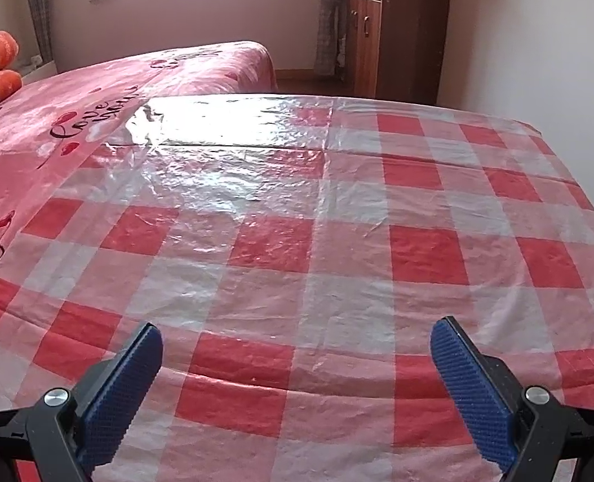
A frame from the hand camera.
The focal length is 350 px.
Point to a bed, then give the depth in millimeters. (20,154), 633 mm
